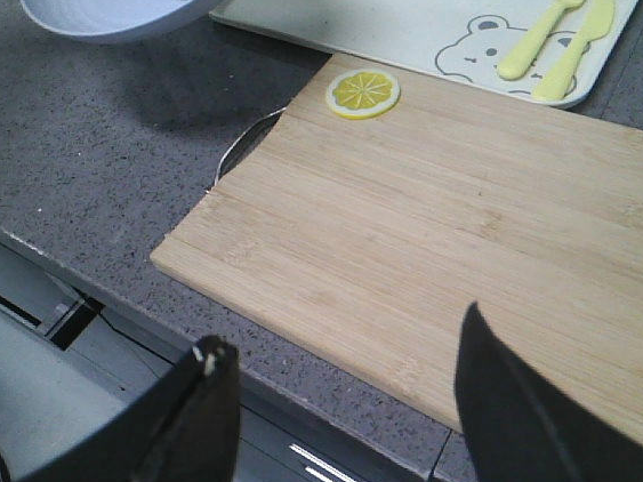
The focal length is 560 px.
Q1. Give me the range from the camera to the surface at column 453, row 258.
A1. ~33.7 cm

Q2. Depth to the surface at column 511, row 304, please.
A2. ~31.4 cm

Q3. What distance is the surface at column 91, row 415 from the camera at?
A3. ~127.7 cm

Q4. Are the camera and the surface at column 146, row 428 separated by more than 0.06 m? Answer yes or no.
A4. Yes

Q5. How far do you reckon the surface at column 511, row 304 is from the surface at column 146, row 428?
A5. ~26.8 cm

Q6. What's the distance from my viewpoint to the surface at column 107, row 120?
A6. ~49.0 cm

